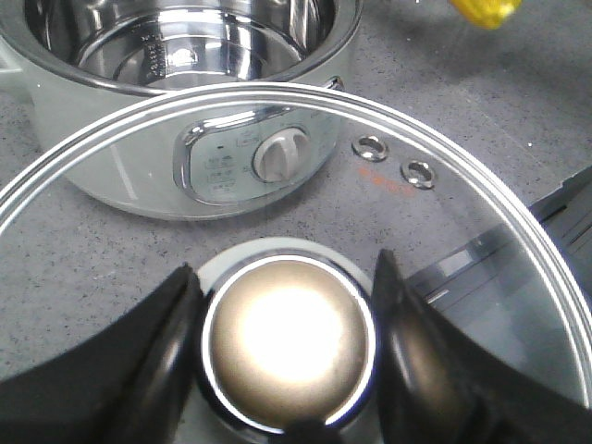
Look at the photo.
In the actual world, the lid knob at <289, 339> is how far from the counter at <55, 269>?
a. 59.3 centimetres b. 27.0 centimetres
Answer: b. 27.0 centimetres
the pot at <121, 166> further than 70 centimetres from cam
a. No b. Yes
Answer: a. No
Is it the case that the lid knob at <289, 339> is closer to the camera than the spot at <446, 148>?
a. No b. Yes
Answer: b. Yes
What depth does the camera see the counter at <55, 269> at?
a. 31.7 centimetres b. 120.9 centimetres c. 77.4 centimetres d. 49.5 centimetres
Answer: a. 31.7 centimetres
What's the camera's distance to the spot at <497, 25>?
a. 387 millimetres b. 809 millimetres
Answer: a. 387 millimetres
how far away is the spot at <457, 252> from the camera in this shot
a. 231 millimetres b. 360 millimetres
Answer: b. 360 millimetres
